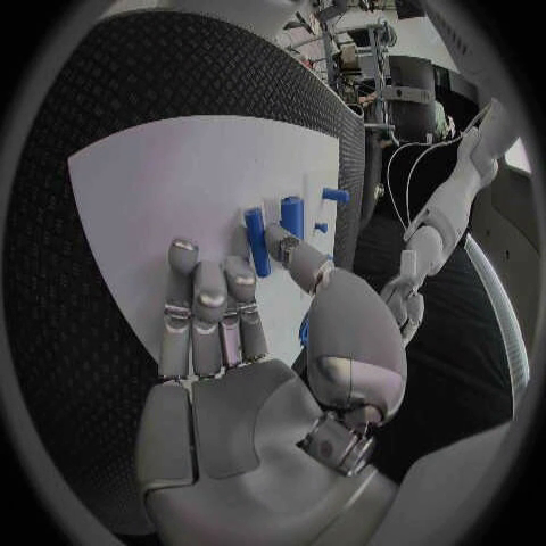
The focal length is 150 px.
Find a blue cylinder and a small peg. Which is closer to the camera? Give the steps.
Blue cylinder: pixel (292, 217), depth ~ 14.9 cm
Small peg: pixel (332, 193), depth ~ 22.6 cm
Depths: 14.9 < 22.6
Answer: blue cylinder
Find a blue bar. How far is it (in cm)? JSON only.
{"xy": [259, 241], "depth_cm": 13.9}
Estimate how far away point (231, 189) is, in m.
0.12
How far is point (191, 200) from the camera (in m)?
0.10
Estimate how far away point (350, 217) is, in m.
0.46
